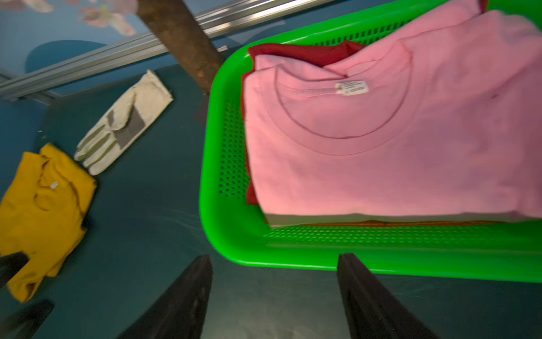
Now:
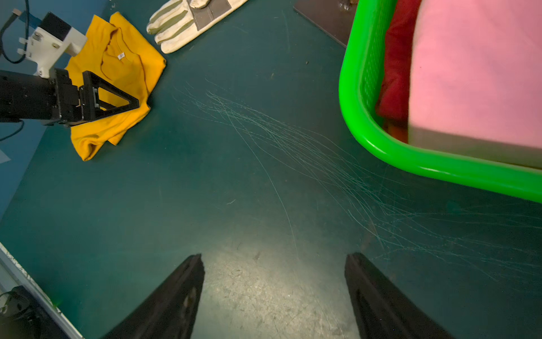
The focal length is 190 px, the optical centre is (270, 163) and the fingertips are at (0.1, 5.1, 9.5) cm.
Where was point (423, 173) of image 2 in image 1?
[263, 266]
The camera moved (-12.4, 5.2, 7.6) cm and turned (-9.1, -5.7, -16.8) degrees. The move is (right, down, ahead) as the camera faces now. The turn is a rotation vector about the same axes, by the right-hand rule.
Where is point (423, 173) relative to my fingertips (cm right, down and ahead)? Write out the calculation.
Match in image 1: (263, 266)
Lens distortion: small
Corrected for the turn = (263, 266) rotated by (9.1, 5.7, 16.8) degrees = (258, 227)
Disparity in x = 258 − 423 = -165 px
Pixels from centre = 258 − 270 = -12 px
Depth = (focal length × move right − pixels from centre × move ahead) / disparity = (190 × (-12.4) − (-12) × 7.6) / (-165) = (-2356 − (-91.2)) / (-165) = -2264.8 / (-165) = 13.7 cm
Right of the camera = (x − centre x) × depth / focal length = (423 − 270) × 13.7 / 190 = 11.0 cm
Down from the camera = (y − centre y) × depth / focal length = (173 − 163) × 13.7 / 190 = 0.7 cm
From the fingertips = (right, down, depth) − fingertips = (11.0, 0.7, 13.7) − (0.1, 5.1, 9.5) = (10.9, -4.4, 4.2) cm
Between the fingers? no
